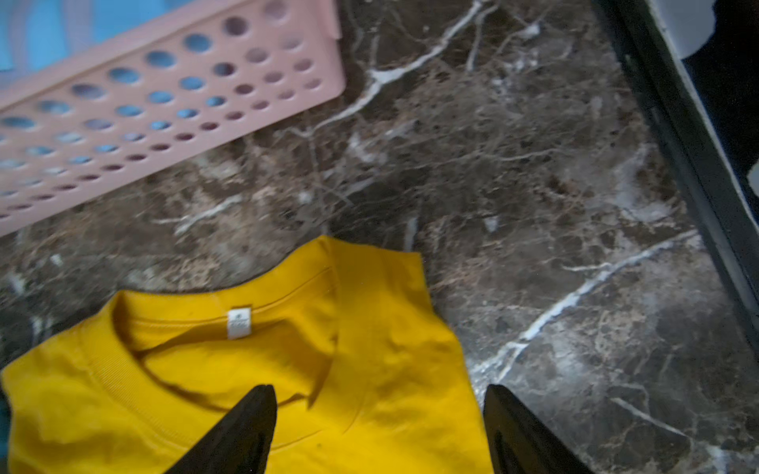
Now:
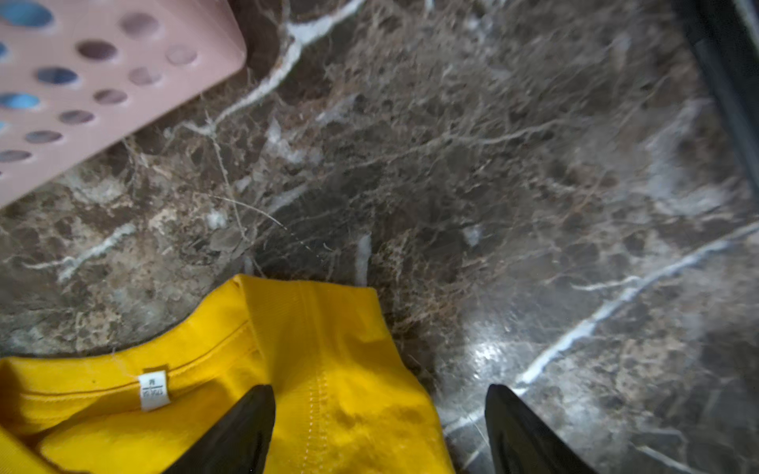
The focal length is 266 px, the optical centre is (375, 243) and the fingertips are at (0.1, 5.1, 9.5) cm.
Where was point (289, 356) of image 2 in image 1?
[357, 294]
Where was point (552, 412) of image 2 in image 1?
[546, 365]
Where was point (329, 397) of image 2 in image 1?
[383, 328]
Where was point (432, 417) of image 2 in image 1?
[458, 350]
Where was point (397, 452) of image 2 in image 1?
[432, 372]
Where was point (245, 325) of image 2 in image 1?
[321, 273]
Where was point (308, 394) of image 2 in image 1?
[368, 324]
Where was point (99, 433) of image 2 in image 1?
[197, 349]
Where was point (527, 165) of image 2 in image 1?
[532, 177]
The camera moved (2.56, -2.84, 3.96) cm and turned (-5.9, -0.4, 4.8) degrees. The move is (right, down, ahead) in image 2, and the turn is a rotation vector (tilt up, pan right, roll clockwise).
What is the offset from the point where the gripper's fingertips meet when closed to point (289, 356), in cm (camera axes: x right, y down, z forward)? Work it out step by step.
Same point in image 1: (357, 294)
Lens distortion: small
With the camera's turn undone = (357, 294) rotated by (5.9, 0.4, -4.8) degrees = (362, 267)
Parallax in y = 267 - 356 = -89 px
Pixels from centre = 267 - 243 = 24 px
Depth = (focal length * move down - pixels from centre * move ahead) / parallax = (266 * (-2.84) - 24 * 3.96) / (-89) = (-755.44 - 95.04) / (-89) = -850.48 / (-89) = 9.6 cm
Right of the camera: about -3.1 cm
Down from the camera: about 3.8 cm
Offset = (right, down, depth) - fingertips = (-3.1, 3.8, 9.6) - (0.1, 5.1, 9.5) = (-3.2, -1.3, 0.1) cm
Between the fingers? maybe
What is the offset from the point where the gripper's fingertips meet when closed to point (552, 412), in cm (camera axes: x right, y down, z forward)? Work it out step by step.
Same point in image 1: (546, 365)
Lens distortion: small
With the camera's turn undone = (546, 365) rotated by (5.9, 0.4, -4.8) degrees = (550, 320)
Parallax in y = 320 - 412 = -92 px
Pixels from centre = 320 - 243 = 77 px
Depth = (focal length * move down - pixels from centre * move ahead) / parallax = (266 * (-2.84) - 77 * 3.96) / (-92) = (-755.44 - 304.92) / (-92) = -1060.36 / (-92) = 11.5 cm
Right of the camera: about 7.7 cm
Down from the camera: about 6.9 cm
Offset = (right, down, depth) - fingertips = (7.7, 6.9, 11.5) - (0.1, 5.1, 9.5) = (7.6, 1.8, 2.0) cm
Between the fingers? no
